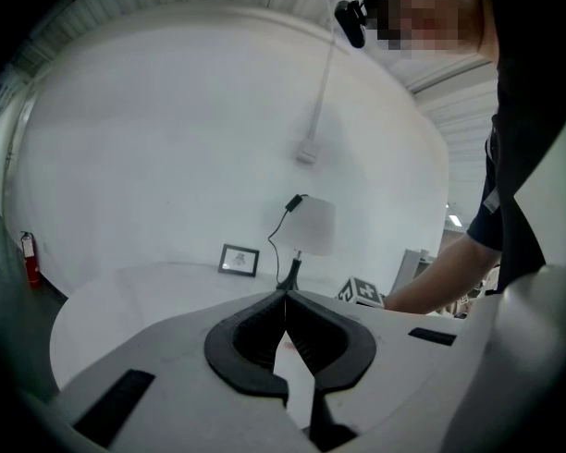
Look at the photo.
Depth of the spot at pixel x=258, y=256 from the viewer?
About 59.2 cm from the camera.

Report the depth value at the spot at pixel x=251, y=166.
Depth: 54.0 cm.

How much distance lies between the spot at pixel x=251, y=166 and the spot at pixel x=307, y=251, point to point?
40.1 cm or so.

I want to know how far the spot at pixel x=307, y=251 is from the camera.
Roughly 42.0 cm from the viewpoint.

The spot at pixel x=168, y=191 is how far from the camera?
The camera is 46.5 cm from the spot at pixel x=168, y=191.

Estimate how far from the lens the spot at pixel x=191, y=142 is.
Depth: 46.0 cm.

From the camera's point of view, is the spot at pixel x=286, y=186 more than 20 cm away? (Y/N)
Y

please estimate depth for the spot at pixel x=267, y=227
Around 59.3 cm.

